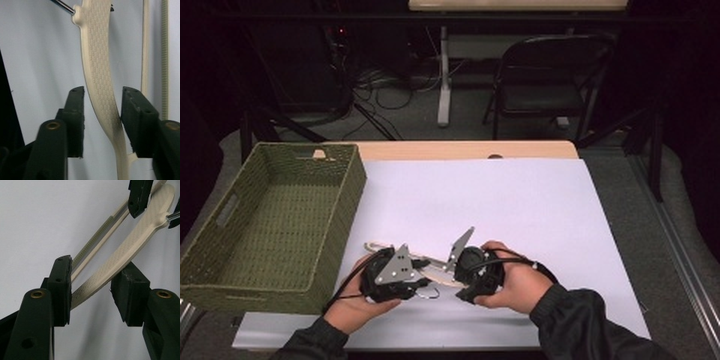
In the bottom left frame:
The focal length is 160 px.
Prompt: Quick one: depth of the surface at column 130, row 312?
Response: 8.3 centimetres

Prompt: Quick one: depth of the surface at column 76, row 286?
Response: 18.7 centimetres

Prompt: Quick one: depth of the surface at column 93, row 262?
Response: 19.9 centimetres

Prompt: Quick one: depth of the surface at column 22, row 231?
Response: 25.1 centimetres

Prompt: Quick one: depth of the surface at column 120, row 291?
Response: 9.2 centimetres

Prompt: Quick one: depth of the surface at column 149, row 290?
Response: 8.0 centimetres

